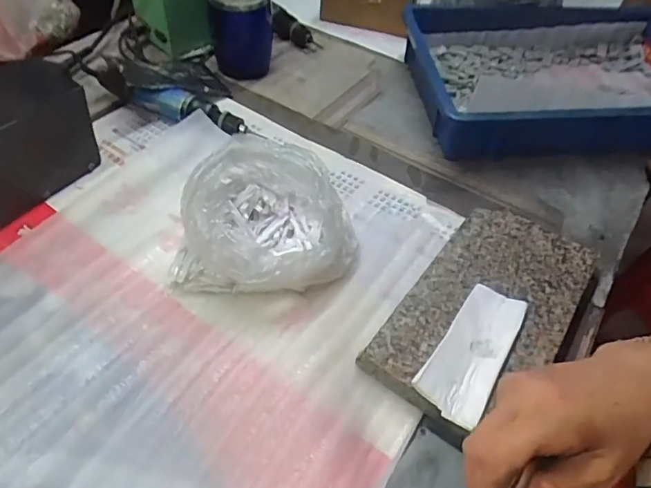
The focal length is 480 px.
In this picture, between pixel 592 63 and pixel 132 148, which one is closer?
pixel 132 148

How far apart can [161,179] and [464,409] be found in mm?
414

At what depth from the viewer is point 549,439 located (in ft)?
0.816

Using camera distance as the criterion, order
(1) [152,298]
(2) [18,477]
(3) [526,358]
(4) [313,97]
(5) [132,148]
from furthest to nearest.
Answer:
(4) [313,97]
(5) [132,148]
(1) [152,298]
(3) [526,358]
(2) [18,477]

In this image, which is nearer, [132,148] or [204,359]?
[204,359]

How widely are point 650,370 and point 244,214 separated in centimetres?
34.8

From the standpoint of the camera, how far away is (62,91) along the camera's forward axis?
54.5 centimetres

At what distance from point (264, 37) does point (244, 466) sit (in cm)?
61.3

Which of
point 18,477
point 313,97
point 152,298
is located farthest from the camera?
point 313,97

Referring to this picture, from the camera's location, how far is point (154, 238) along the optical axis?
1.682 feet

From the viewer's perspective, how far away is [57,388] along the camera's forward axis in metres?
0.388

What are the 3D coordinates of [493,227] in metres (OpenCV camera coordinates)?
(0.175, -0.017, 0.503)

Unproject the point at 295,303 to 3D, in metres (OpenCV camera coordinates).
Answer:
(-0.029, 0.058, 0.469)

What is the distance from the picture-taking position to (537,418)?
257 mm

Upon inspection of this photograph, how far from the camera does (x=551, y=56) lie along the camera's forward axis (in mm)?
736

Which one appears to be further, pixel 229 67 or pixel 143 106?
pixel 229 67

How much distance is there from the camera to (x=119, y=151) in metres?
0.610

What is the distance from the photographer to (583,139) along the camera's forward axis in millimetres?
595

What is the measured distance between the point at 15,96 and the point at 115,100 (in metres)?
0.152

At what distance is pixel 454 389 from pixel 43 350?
347 millimetres

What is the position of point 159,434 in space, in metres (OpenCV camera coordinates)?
(-0.128, 0.147, 0.372)

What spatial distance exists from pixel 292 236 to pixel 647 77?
2.072ft

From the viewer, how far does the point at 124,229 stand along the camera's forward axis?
52.4 centimetres
